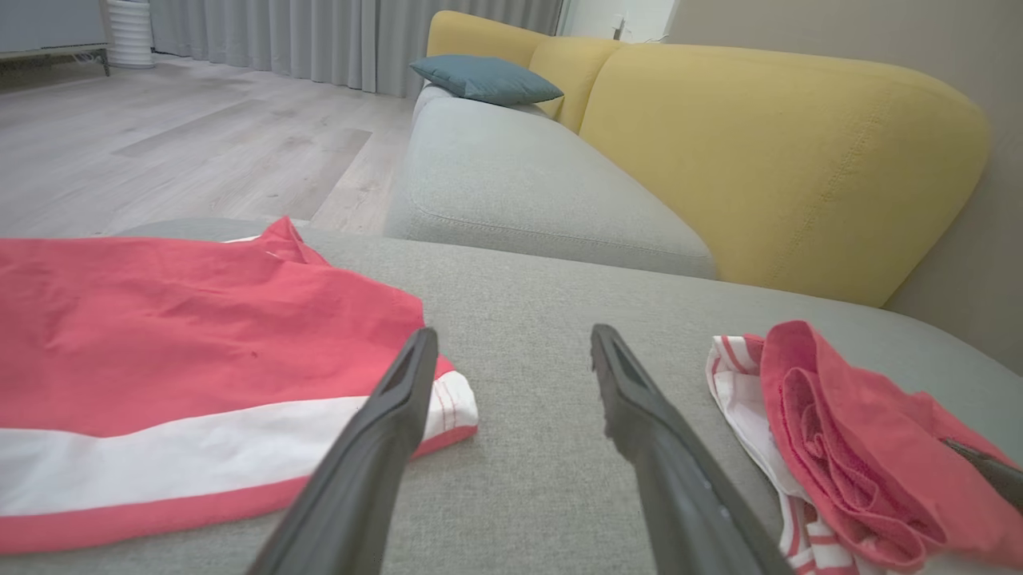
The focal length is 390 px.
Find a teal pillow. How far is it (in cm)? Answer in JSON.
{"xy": [488, 81], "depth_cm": 146.9}
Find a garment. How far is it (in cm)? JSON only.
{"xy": [197, 352], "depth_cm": 18.3}
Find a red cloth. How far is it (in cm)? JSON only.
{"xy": [904, 497], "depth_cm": 15.5}
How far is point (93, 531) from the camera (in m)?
0.13
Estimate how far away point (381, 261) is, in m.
0.34
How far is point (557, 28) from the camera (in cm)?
311.2
